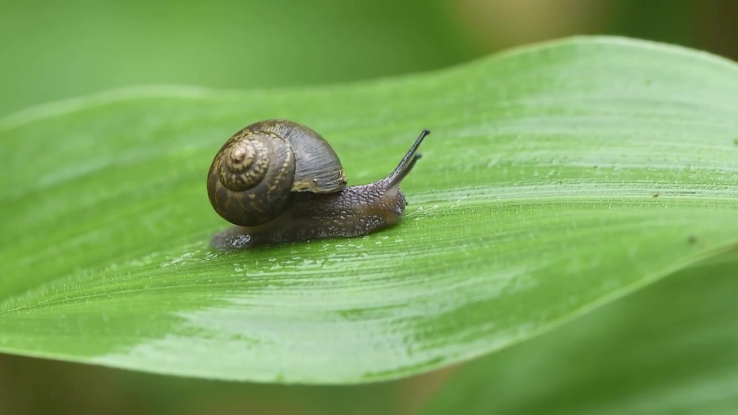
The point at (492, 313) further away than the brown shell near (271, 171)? no
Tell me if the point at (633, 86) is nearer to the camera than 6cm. no
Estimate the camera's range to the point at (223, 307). 8.4cm
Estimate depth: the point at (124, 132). 13.4cm
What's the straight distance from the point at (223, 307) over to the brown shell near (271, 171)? 2.4cm
